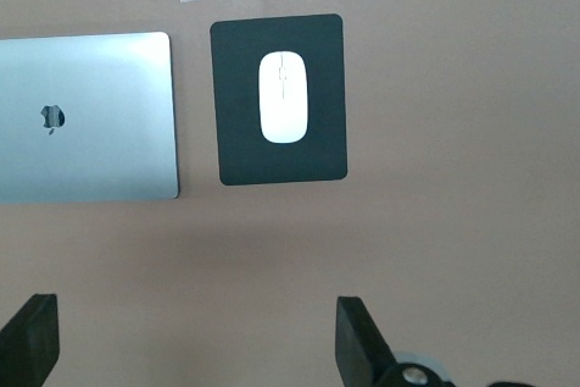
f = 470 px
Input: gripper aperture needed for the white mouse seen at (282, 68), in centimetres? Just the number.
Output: 5.8
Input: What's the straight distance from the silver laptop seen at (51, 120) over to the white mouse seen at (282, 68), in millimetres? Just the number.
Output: 298
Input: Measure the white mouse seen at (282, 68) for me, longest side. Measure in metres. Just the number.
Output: 0.114
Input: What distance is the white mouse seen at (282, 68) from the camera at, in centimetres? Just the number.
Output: 58.7
